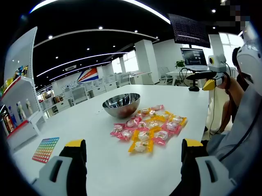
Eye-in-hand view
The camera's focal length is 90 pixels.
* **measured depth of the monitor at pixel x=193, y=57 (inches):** 29.0
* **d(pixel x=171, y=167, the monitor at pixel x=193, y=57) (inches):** 41.9
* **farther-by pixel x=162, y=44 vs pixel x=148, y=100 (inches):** 145.1
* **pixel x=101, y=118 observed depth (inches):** 18.5
